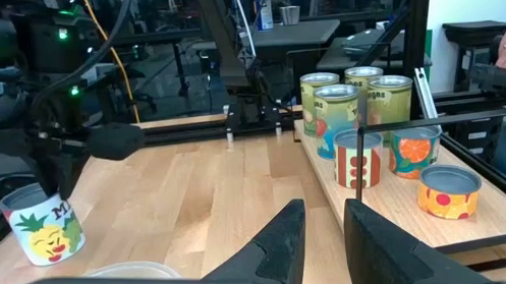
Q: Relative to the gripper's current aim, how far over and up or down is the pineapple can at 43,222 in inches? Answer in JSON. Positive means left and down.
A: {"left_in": 11.9, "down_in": 5.9}
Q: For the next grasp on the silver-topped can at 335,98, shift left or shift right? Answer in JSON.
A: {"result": "right"}
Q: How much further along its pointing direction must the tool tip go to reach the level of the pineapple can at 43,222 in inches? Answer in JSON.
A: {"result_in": 9.2}
